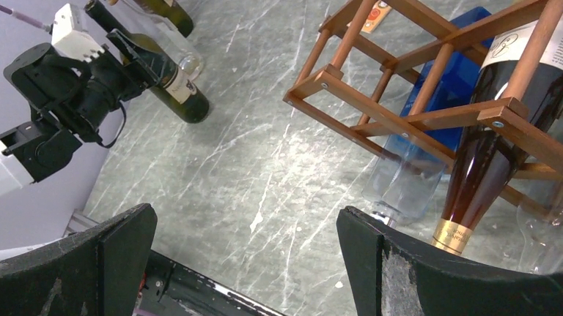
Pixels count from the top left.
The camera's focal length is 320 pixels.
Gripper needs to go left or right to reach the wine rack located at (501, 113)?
Right.

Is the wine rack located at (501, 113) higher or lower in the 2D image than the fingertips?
Higher.

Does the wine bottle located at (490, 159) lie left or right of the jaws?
Right.

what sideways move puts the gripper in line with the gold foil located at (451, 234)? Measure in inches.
7.6 in to the right.

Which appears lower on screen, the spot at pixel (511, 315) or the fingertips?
The spot at pixel (511, 315).

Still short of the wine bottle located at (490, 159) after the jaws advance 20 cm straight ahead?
No.

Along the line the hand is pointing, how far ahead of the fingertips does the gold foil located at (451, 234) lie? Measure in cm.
Approximately 7.1 cm.

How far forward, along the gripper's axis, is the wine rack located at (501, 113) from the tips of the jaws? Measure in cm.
Approximately 10.1 cm.

